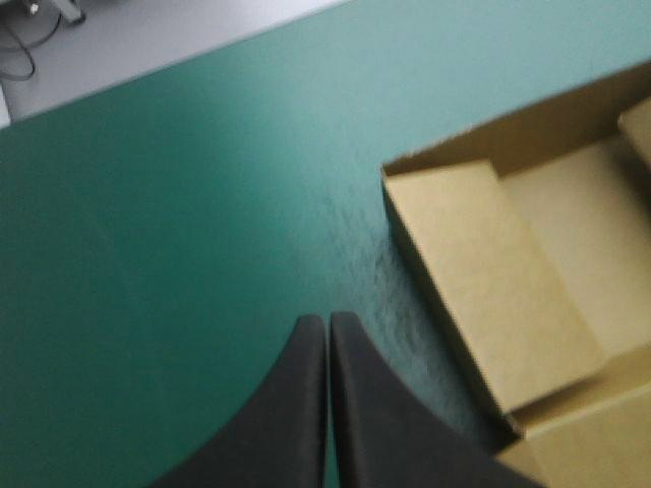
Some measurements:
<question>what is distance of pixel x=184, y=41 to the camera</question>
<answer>Pixel x=184, y=41 sits about 1269 mm away.</answer>
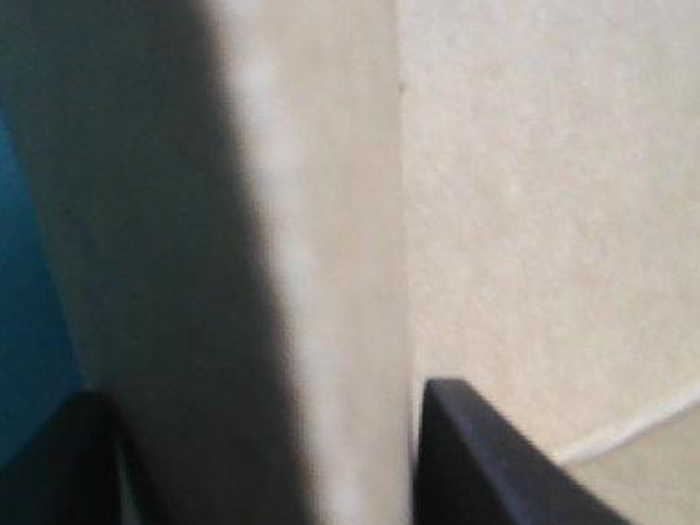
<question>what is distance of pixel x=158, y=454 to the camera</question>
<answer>Pixel x=158, y=454 sits about 101 mm away.</answer>
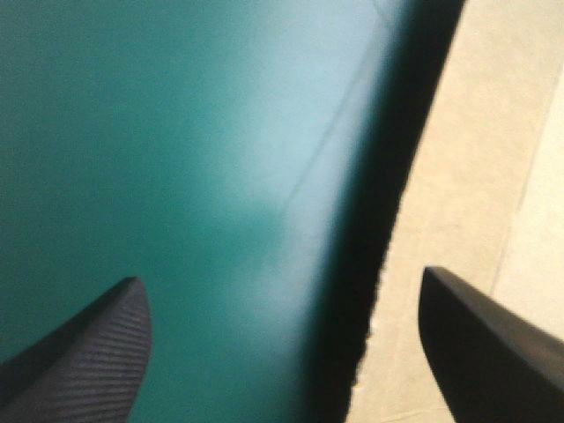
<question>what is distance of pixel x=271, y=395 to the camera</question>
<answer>Pixel x=271, y=395 sits about 234 mm away.</answer>
